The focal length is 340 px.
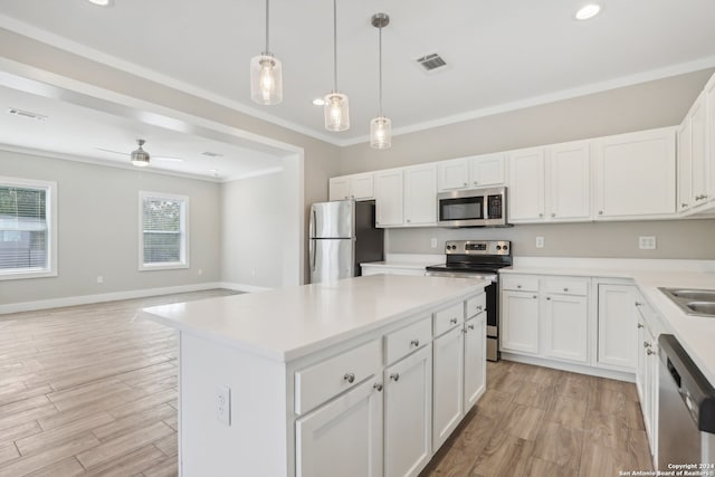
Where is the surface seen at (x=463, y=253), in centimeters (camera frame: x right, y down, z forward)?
(127, 17, 415)

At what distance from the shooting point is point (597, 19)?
8.04 feet

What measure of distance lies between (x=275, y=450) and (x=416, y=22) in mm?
2731

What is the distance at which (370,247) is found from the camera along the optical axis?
4.60m

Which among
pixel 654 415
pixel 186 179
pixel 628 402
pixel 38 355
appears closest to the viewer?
pixel 654 415

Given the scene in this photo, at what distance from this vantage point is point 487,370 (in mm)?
3242

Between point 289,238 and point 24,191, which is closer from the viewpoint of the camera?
point 289,238

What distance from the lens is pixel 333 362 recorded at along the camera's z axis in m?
1.14

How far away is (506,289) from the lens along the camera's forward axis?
3.40m

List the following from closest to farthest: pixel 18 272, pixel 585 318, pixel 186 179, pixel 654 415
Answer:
pixel 654 415 < pixel 585 318 < pixel 18 272 < pixel 186 179

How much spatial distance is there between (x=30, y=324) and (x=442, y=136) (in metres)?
6.28

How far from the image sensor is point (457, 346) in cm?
206

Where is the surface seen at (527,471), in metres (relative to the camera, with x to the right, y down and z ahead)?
(0.90, 1.23, 1.81)

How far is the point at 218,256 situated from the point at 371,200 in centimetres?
543

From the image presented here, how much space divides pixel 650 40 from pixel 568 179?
1.19 meters

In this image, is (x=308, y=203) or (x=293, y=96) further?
(x=308, y=203)

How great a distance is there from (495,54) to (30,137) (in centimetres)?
646

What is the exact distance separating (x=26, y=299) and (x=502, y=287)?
24.3 ft

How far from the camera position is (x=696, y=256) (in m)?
3.00

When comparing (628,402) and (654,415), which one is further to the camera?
(628,402)

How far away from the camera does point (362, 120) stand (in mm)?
4520

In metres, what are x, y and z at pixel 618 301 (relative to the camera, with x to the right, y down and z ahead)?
(2.18, 0.52, 2.88)

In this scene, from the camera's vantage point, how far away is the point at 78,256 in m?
6.32
